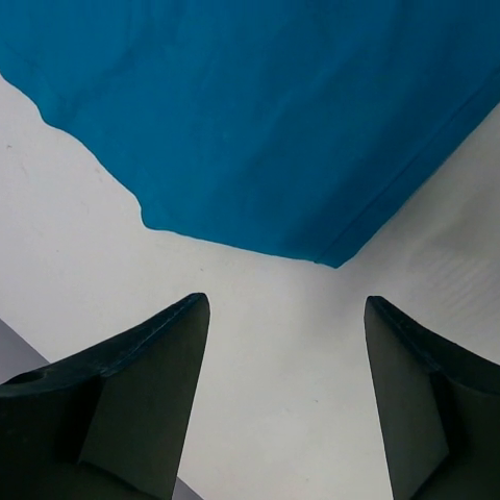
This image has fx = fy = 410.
Relative to the gripper, how far over to the left or right is the teal-blue t-shirt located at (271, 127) (centimeters)?
left 0.7 cm
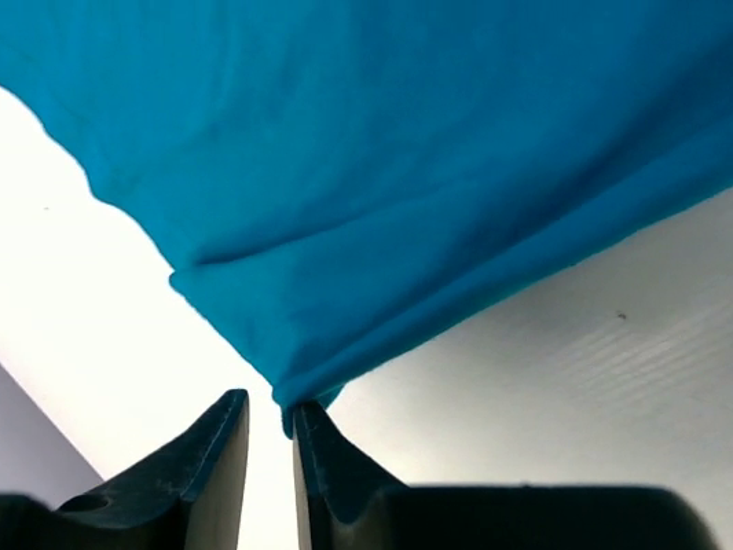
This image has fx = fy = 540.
Relative to the gripper, how far over to the left or right is the cloth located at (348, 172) (centimeters)?
right 2.3 cm
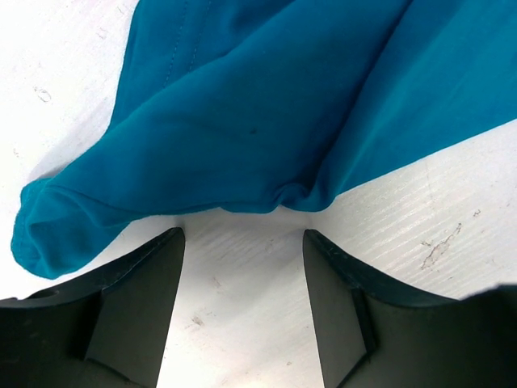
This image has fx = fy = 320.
Relative to the gripper, how far over to the left or right is the cloth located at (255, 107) (centimeters)?
right 0.6 cm
